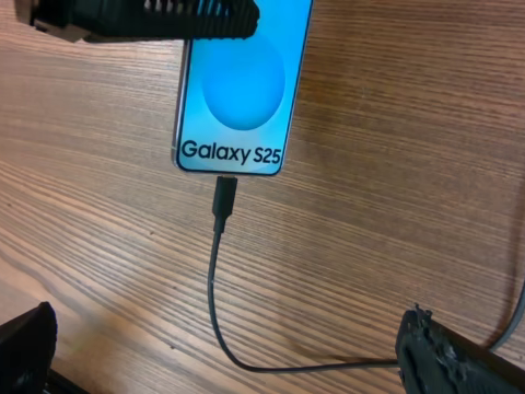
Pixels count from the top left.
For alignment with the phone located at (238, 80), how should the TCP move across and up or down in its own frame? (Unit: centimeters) 0.5 right, 4.9 up
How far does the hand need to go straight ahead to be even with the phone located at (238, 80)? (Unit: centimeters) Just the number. 12.0
